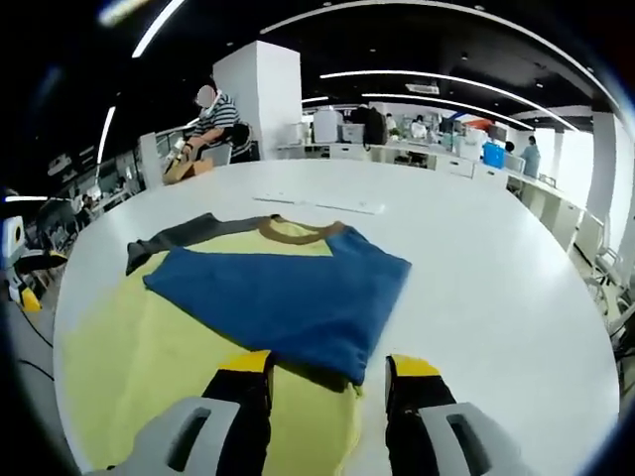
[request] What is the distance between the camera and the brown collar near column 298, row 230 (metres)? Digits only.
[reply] 0.299
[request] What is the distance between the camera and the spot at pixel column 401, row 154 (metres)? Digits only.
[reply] 4.117
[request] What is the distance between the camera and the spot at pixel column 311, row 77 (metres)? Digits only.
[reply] 3.706
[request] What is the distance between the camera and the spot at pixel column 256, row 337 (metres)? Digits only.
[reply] 0.147
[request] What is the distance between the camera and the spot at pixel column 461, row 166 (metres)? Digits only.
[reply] 1.600
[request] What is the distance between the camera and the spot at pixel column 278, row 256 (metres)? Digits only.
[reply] 0.240
